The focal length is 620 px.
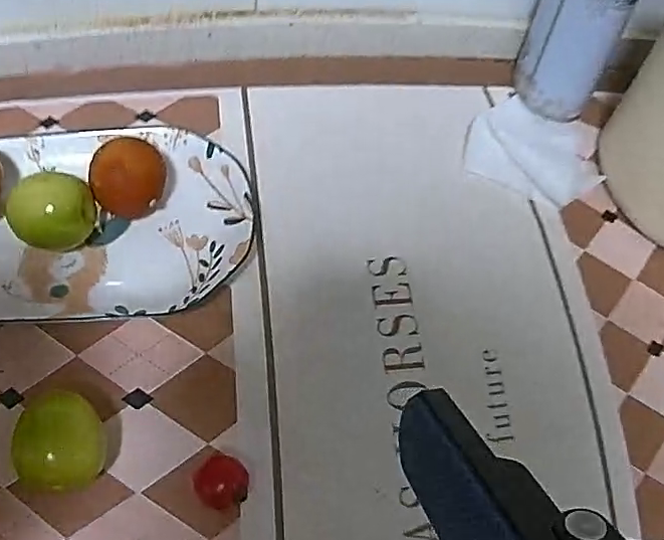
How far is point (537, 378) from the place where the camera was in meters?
0.422

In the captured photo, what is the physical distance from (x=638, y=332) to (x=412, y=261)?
19.8 centimetres

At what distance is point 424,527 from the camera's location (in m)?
0.359

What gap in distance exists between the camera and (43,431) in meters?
0.303

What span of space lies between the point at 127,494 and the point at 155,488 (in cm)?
1.7

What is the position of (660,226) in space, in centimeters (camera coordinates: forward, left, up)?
(48.3, -28.9, 3.0)

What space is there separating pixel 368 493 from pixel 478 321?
0.145 meters

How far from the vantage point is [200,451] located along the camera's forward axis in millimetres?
363

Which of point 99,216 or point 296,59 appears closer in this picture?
point 99,216

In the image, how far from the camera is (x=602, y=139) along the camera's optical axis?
530 millimetres

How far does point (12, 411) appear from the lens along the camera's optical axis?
35.1 cm

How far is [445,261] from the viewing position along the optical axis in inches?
18.02

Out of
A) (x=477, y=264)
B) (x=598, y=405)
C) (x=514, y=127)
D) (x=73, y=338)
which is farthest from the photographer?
(x=514, y=127)

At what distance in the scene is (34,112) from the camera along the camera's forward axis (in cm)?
47.7

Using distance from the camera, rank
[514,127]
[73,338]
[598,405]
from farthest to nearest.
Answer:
[514,127] > [598,405] > [73,338]

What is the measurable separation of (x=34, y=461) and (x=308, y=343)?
0.189 metres

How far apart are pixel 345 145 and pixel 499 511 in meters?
0.439

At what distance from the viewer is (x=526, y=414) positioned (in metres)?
0.406

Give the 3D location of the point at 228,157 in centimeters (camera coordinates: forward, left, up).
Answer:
(44.1, 7.4, 8.2)

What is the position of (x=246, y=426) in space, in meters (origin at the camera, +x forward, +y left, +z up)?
(0.375, 0.050, -0.097)

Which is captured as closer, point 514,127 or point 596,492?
point 596,492

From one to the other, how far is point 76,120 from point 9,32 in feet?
0.355

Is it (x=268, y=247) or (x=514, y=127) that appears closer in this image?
(x=268, y=247)
